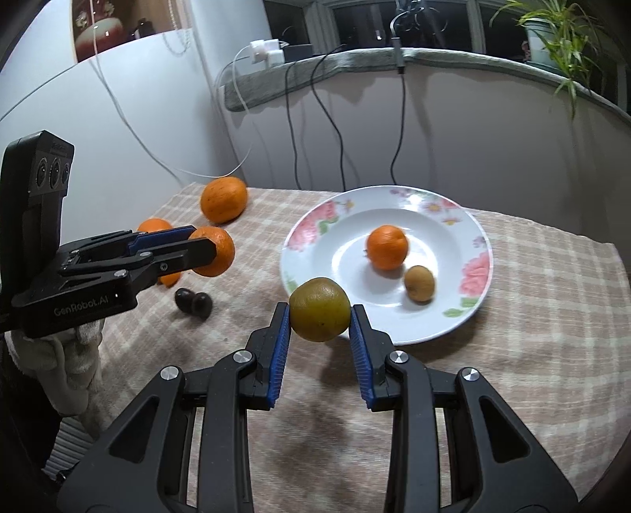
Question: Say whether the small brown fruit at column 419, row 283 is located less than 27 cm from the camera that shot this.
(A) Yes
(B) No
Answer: A

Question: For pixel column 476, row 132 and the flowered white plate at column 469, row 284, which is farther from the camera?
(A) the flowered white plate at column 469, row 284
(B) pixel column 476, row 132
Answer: B

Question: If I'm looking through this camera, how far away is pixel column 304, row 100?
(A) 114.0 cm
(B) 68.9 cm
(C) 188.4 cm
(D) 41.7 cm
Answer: D

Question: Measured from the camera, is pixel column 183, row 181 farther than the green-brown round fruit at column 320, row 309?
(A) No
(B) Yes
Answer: B

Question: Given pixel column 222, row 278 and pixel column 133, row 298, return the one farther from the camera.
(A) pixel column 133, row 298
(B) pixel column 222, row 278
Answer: B

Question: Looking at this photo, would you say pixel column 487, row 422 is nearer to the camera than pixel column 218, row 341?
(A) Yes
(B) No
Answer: A

